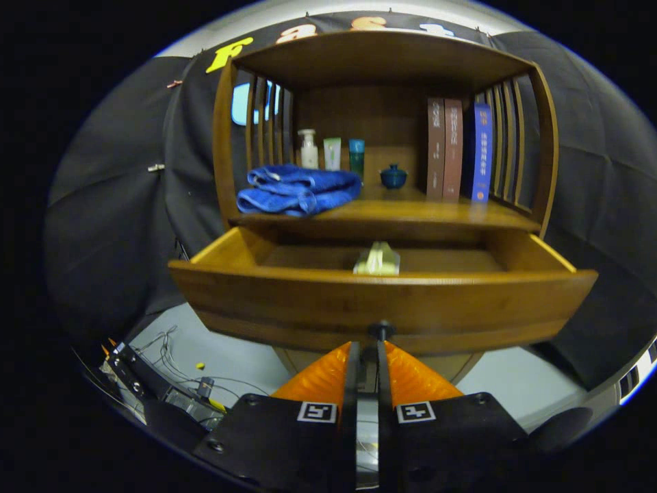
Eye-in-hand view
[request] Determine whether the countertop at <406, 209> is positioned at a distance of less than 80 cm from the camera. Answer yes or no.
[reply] yes
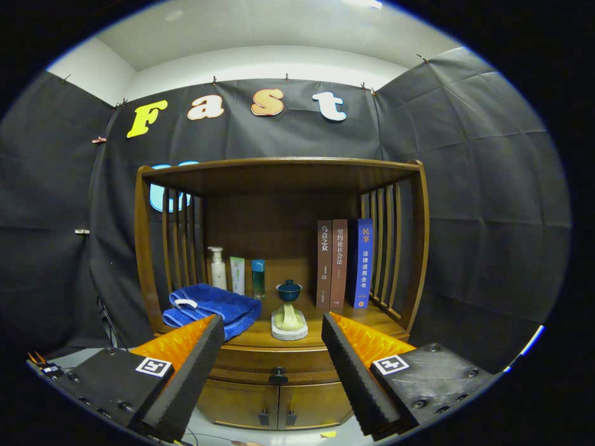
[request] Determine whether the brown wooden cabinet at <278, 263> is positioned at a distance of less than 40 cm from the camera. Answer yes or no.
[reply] no
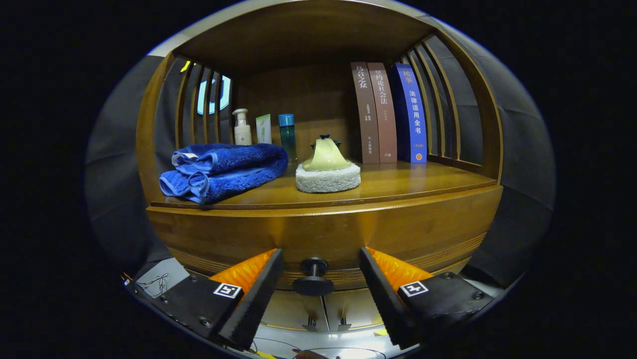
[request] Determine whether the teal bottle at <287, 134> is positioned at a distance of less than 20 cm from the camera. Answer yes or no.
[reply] no
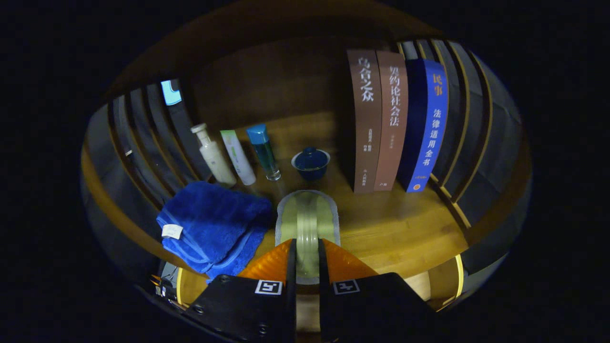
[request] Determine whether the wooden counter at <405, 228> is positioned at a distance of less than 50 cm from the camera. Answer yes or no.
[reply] yes
